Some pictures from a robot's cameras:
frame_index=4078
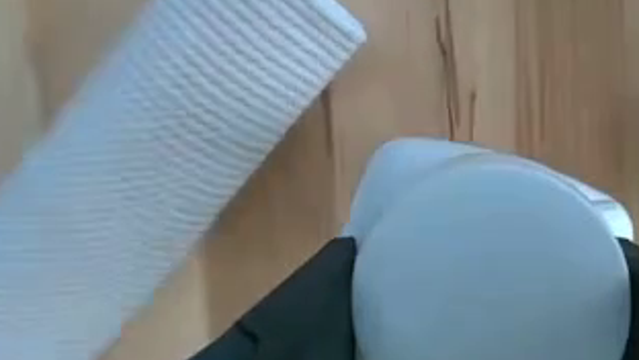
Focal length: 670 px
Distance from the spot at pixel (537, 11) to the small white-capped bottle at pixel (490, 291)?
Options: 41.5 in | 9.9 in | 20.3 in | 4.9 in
4.9 in
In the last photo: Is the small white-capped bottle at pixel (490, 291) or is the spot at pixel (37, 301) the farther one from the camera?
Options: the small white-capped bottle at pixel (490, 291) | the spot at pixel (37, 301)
the spot at pixel (37, 301)
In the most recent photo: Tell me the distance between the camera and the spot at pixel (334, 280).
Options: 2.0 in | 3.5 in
3.5 in
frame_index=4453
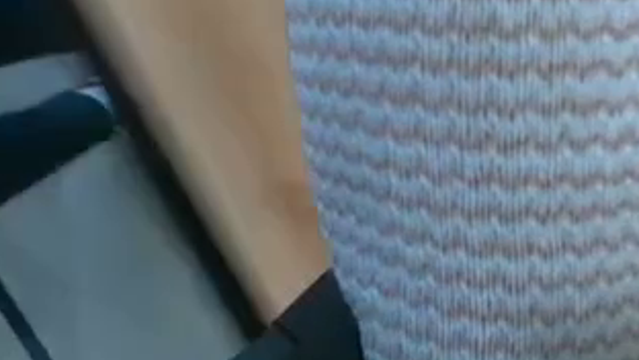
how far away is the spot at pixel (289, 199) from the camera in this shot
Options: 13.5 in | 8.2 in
8.2 in
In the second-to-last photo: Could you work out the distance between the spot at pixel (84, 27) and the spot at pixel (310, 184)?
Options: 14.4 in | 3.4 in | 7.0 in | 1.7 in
3.4 in
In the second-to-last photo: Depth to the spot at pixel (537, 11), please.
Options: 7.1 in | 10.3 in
7.1 in
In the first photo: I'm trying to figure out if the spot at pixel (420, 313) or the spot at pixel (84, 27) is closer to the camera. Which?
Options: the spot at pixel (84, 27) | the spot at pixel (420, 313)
the spot at pixel (420, 313)
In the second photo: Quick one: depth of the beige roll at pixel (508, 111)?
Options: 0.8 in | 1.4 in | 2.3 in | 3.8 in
2.3 in
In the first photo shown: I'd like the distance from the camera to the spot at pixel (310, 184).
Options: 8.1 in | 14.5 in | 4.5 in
8.1 in
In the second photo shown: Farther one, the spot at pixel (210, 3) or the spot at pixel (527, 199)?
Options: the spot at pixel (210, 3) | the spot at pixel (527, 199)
the spot at pixel (210, 3)
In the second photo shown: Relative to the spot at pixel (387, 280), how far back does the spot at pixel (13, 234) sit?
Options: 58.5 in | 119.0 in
58.5 in
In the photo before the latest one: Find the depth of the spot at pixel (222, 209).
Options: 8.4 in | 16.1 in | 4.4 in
8.4 in
